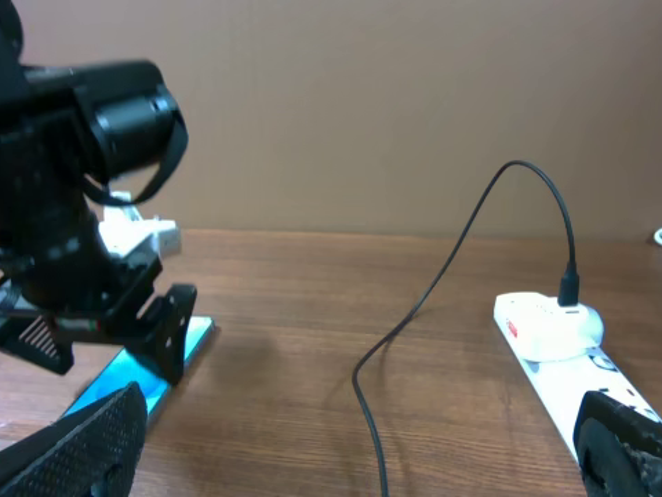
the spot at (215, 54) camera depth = 584 mm.
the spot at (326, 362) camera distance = 396 mm.
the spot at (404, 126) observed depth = 579 mm.
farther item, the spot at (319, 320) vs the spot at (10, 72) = The spot at (319, 320).
